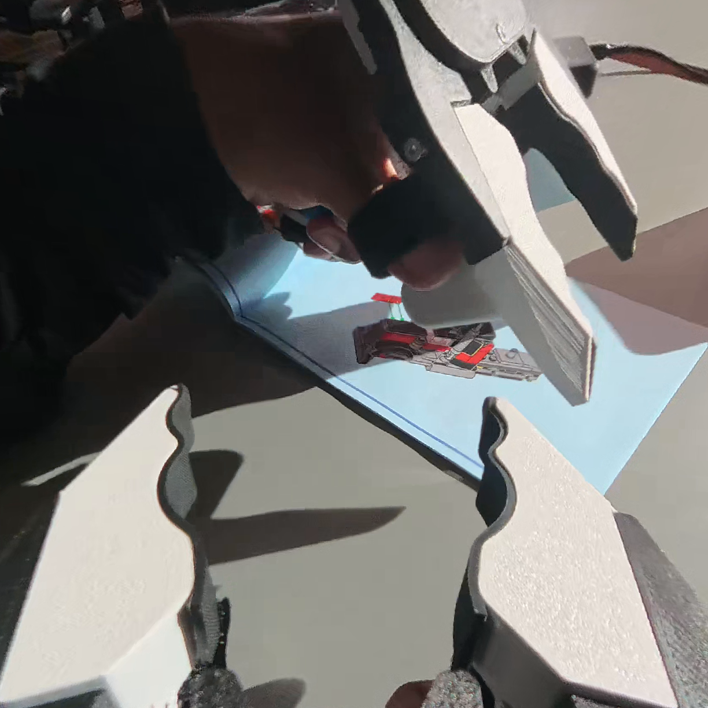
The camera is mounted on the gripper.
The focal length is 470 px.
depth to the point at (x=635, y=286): 25 cm
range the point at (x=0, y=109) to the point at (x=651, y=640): 26 cm
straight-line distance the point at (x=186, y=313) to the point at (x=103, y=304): 6 cm
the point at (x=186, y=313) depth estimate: 28 cm
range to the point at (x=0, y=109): 19 cm
